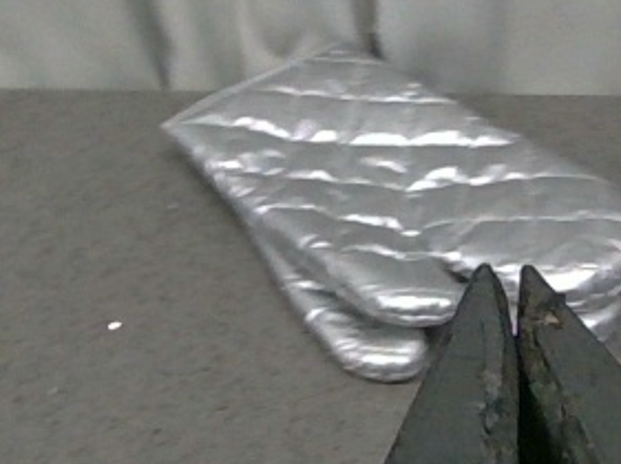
### Do you have the silver mitts in sight? Reply YES or NO.
YES

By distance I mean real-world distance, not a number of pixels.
### How much distance lies between pixel (286, 211) and pixel (116, 113), point to point?
7.8 inches

### Tell me how far it is between pixel (268, 290) and pixel (502, 175).
5.5 inches

